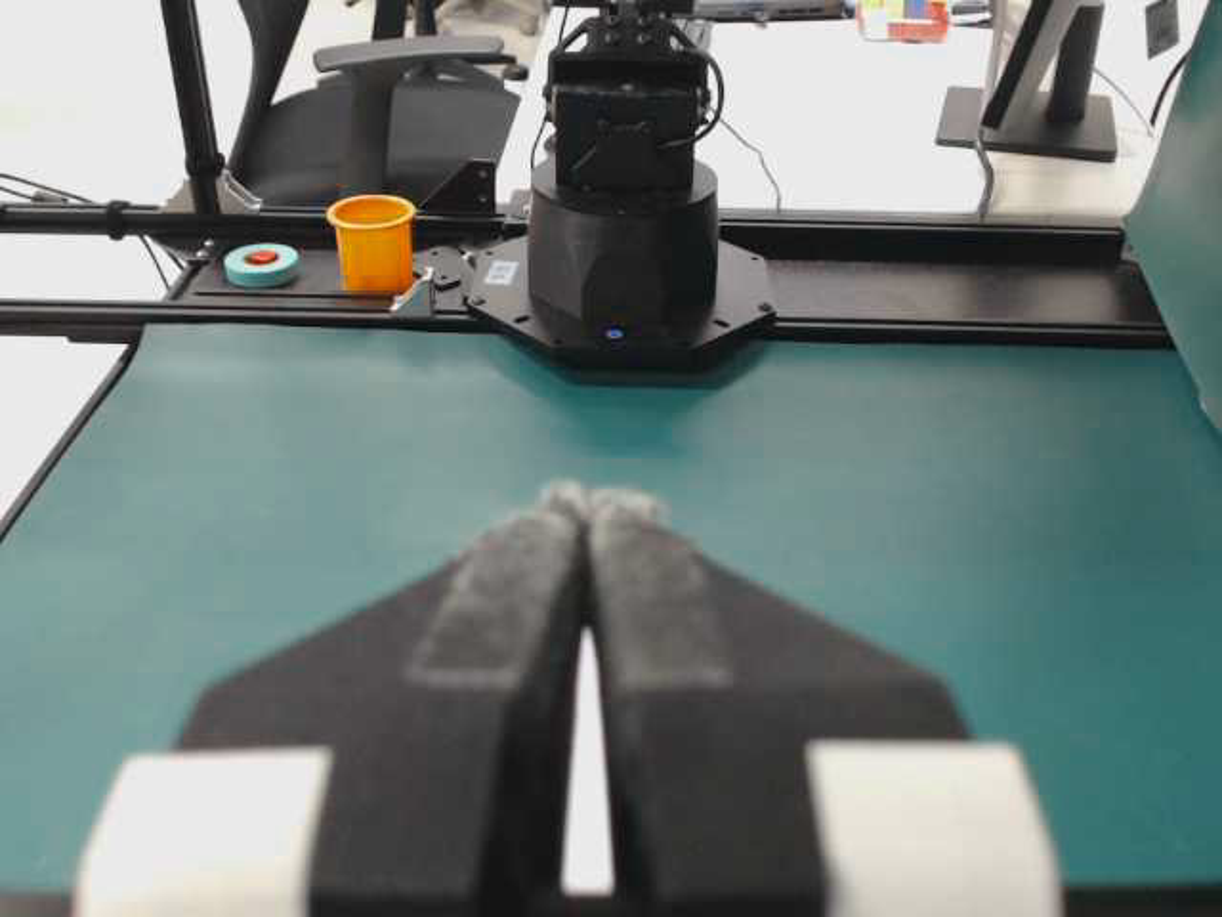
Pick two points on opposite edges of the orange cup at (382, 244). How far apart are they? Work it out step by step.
True size ≈ 5.4 cm
Edge pixels: (337, 244), (413, 244)
Size in the image = 413 - 337 = 76 px
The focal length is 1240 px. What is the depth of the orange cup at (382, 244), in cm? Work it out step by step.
Distance from the camera = focal length × true size / size in the image = 1240 × 5.4 / 76 = 88.1 cm
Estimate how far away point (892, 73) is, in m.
1.71
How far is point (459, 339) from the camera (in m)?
0.85
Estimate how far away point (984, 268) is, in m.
0.96
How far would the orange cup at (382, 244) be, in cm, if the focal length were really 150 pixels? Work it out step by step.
Distance from the camera = focal length × true size / size in the image = 150 × 5.4 / 76 = 10.7 cm
